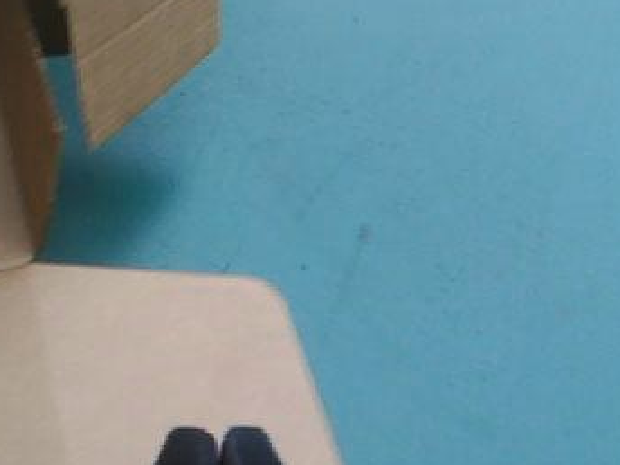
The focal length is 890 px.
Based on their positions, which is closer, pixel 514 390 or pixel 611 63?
pixel 514 390

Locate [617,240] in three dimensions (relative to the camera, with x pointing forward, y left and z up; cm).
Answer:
(46.4, -15.0, -0.4)

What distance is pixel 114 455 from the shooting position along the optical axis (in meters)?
0.342

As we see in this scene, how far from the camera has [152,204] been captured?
41.0cm

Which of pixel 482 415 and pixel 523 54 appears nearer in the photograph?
pixel 482 415

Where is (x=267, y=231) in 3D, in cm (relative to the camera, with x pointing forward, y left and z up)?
(41.7, 2.0, 0.0)

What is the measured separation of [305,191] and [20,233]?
0.137 metres

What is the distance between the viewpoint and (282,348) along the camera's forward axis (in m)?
0.385

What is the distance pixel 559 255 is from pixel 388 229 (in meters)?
0.085

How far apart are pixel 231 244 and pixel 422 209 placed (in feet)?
0.326

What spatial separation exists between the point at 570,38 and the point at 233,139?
0.221 meters

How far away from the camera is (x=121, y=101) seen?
0.370 m

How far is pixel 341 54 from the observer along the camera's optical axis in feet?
1.614

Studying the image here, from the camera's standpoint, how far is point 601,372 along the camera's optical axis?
1.373 ft

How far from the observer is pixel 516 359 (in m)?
0.411

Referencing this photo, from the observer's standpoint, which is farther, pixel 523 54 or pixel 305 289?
pixel 523 54

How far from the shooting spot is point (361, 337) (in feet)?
1.305

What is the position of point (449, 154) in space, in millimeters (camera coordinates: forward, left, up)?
(470, -71, 40)

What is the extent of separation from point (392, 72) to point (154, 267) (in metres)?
0.183

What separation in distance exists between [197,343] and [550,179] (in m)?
0.210

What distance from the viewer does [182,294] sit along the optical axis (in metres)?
0.388
